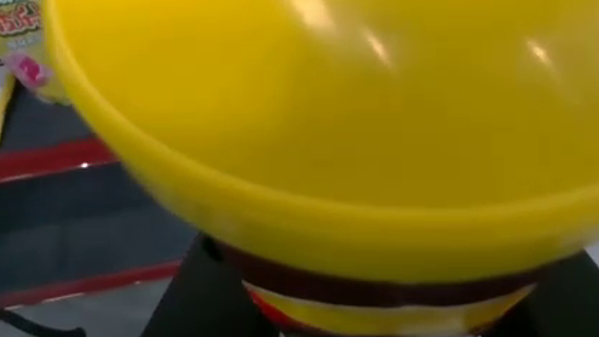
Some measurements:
* **the point at (53,307) z-depth (cm):** 97.9
* **less depth (the point at (99,240) vs the point at (2,2)):** point at (2,2)
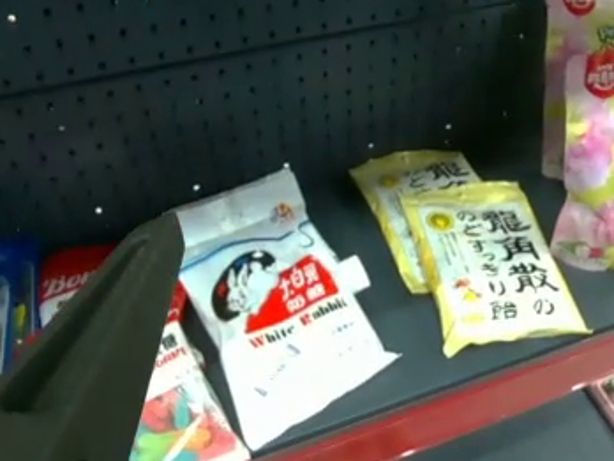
* **the point at (491,246) z-depth (cm):** 53.3
* **less depth (the point at (262,45) vs the point at (464,140)):** point at (262,45)
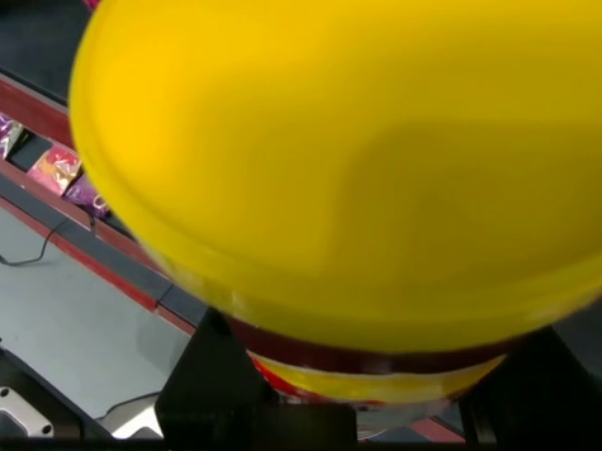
* **the point at (167,304) z-depth (cm):** 117.2
* **less depth (the point at (46,255) vs the point at (171,312)):** point at (171,312)
